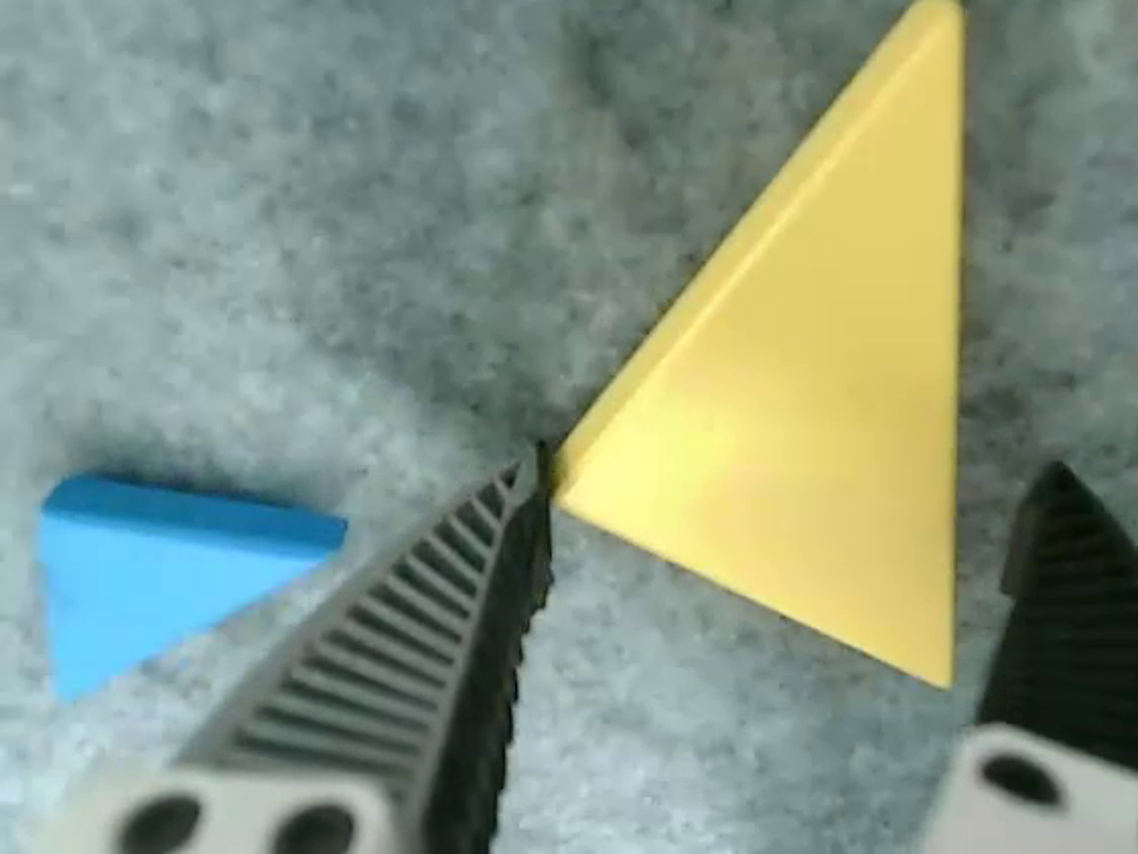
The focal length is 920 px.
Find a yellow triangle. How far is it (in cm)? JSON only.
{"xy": [812, 408], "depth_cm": 10.2}
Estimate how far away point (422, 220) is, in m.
0.09
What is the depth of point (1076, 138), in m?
0.09
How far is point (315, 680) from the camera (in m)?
0.08
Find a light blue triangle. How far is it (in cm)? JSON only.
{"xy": [153, 560], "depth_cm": 10.2}
